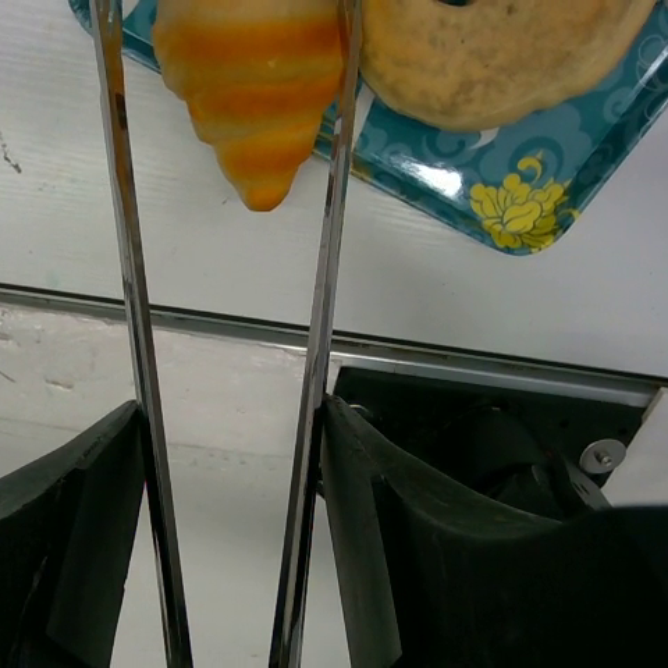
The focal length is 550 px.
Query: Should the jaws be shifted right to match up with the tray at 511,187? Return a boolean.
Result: True
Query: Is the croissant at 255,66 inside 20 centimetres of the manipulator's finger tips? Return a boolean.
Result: True
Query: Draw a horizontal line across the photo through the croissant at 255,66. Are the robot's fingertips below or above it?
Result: The robot's fingertips appear below the croissant at 255,66 in the photo.
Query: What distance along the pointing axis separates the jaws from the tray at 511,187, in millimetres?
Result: It's 158 millimetres.
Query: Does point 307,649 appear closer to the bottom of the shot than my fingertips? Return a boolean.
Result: True.
